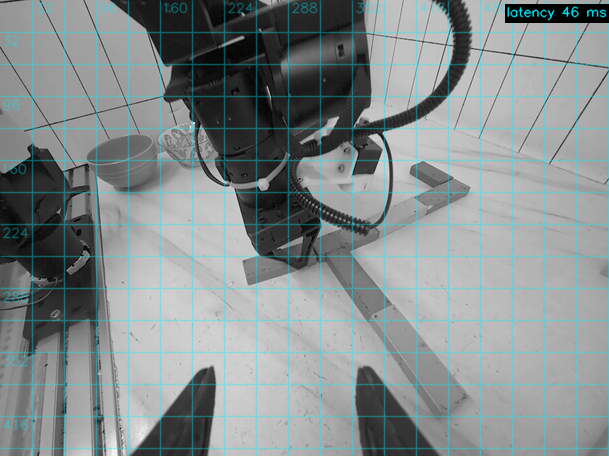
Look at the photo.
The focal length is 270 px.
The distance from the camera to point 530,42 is 478 millimeters.
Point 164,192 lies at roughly 467 millimeters from the camera.
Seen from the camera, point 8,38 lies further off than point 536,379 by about 150 millimeters.
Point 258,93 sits 187 millimeters from the camera.
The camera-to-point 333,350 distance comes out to 261 millimeters.
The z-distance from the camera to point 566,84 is 462 millimeters.
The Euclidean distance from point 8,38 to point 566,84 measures 907 millimeters.
